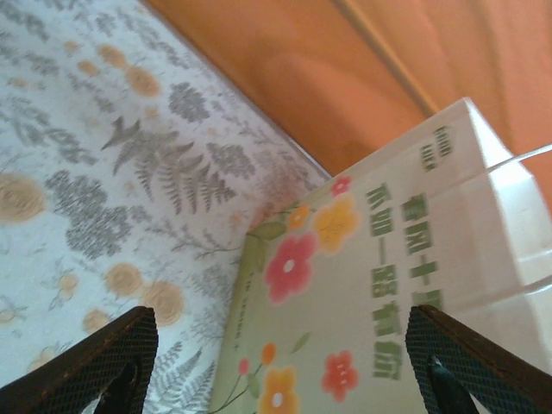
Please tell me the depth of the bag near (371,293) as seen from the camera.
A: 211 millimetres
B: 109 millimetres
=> A: 211 millimetres
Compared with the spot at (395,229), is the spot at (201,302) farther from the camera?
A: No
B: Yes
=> B: Yes
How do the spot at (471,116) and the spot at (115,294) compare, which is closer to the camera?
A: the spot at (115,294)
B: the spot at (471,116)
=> B: the spot at (471,116)
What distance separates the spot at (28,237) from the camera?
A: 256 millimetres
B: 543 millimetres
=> A: 256 millimetres
